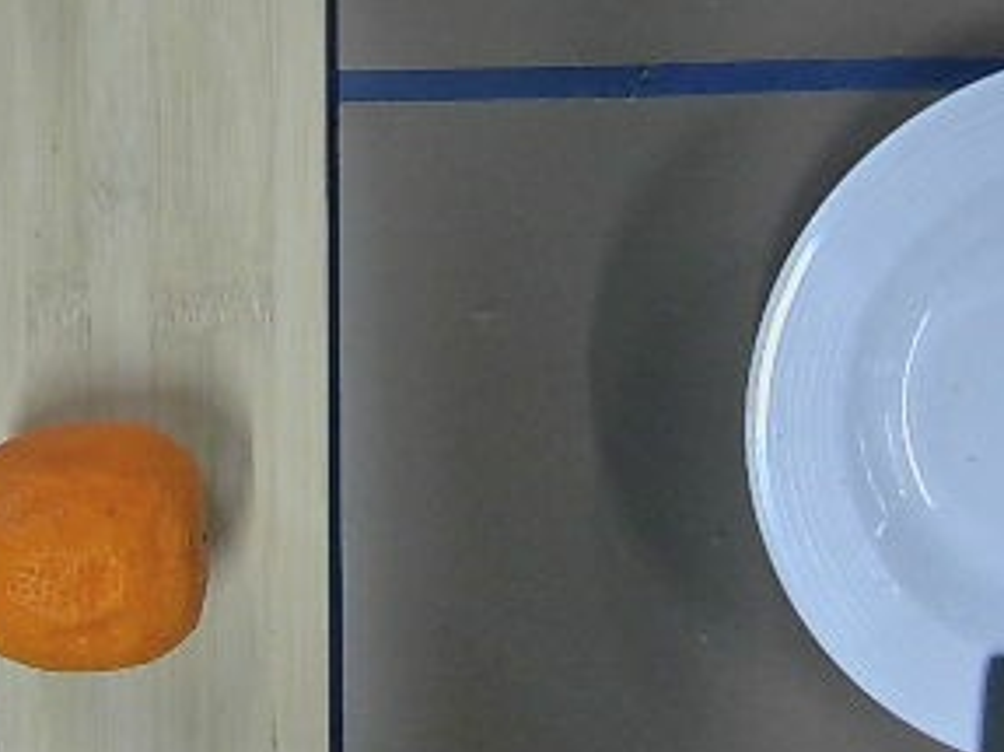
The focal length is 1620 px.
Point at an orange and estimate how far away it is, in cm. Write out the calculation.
Pixel: (89, 522)
Edges: (83, 424), (83, 669)
Size in pixels = 669 - 424 = 245 px
Physical size: about 6.7 cm
Depth = focal length * physical size / size in pixels = 1620 * 6.7 / 245 = 44.3 cm
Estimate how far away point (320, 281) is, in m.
0.494
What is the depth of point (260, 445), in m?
0.501
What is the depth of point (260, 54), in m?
0.484
